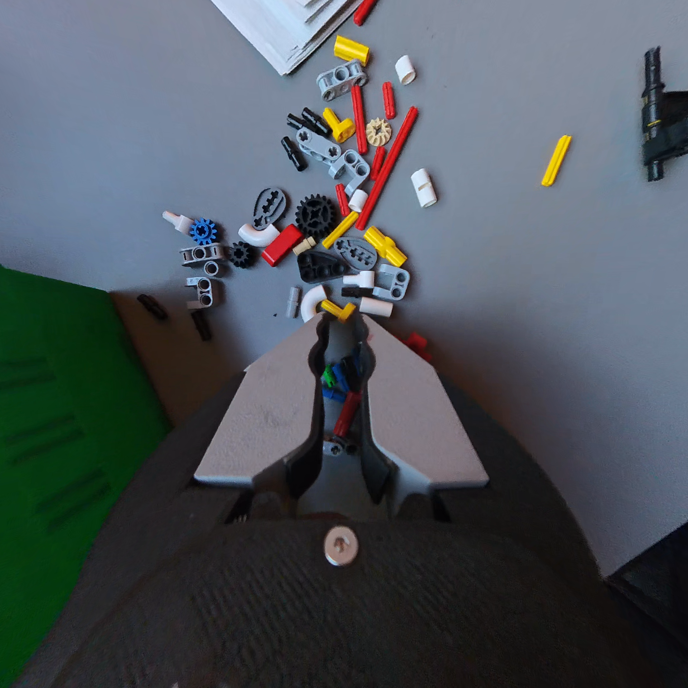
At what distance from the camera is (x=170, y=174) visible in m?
0.151

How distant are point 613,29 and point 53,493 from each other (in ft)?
0.985

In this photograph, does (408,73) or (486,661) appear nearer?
(486,661)

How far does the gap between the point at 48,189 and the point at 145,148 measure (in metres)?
0.058

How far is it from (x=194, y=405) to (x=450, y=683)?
0.159m

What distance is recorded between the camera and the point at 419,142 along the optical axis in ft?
0.479

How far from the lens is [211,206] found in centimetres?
15.2

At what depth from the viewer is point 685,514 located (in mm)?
157

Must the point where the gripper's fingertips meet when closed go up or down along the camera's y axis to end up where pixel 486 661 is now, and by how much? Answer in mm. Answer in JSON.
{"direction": "down", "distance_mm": 57}

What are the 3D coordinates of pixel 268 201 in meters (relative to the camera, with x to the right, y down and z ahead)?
(-0.039, -0.073, 0.149)

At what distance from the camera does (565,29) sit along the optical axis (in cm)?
13.8

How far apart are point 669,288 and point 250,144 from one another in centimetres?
22.7

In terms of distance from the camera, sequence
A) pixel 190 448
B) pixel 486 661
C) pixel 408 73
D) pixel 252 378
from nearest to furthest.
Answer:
1. pixel 486 661
2. pixel 190 448
3. pixel 252 378
4. pixel 408 73

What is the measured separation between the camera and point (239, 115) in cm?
14.7

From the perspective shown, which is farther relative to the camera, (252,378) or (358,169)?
(358,169)

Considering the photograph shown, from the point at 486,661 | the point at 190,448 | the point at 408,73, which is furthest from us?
the point at 408,73

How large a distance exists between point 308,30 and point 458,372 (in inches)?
7.23

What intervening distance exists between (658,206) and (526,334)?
8.8 cm

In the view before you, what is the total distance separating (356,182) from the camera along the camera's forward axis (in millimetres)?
141

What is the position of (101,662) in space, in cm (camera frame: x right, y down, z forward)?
(-3.2, 4.2, 3.8)

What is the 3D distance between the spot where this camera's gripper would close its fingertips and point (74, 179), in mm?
160

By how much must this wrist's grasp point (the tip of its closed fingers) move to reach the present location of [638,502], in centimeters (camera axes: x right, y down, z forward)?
(16.1, 10.1, 0.5)

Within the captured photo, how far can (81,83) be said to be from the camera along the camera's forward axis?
14.8 centimetres

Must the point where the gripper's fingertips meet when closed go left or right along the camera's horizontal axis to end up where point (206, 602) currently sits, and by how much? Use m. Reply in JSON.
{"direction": "left", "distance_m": 0.020}

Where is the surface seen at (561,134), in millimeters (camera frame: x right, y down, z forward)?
(108, -104, 143)

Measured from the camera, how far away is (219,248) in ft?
0.484

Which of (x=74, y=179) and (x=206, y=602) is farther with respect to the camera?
(x=74, y=179)
